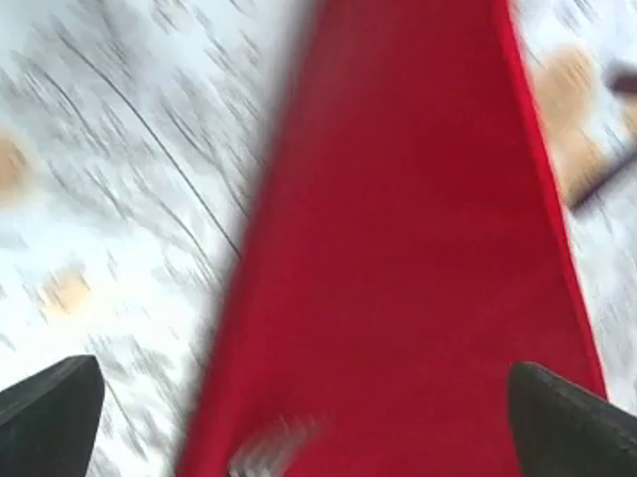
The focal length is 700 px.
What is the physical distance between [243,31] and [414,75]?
64 mm

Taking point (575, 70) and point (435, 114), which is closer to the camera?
point (435, 114)

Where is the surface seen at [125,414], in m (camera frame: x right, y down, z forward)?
(-0.066, 0.060, 0.232)

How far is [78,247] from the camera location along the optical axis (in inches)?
7.94

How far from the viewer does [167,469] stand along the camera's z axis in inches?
9.85

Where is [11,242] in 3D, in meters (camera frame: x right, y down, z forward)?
(-0.085, 0.001, 0.191)

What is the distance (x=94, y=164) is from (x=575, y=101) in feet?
0.624

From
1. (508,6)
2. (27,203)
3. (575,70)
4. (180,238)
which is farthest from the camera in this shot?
(575,70)

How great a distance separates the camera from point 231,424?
0.257m

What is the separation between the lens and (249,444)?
0.870ft

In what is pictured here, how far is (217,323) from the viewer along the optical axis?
0.776 feet

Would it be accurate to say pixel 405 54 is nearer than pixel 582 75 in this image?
Yes

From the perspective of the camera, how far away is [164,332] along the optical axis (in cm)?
22.8

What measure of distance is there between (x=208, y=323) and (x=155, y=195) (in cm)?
5.1

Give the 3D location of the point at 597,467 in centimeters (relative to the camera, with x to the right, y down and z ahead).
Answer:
(4.1, 3.4, 10.1)

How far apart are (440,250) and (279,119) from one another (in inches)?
3.65

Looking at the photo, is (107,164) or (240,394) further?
(240,394)

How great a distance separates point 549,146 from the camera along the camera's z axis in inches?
11.25

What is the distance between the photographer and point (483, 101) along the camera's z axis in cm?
25.7

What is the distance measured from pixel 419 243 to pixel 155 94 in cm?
11.8

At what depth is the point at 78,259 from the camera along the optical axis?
20.3cm

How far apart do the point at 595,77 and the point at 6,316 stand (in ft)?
0.769

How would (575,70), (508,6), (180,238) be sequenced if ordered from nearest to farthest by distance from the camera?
(180,238), (508,6), (575,70)
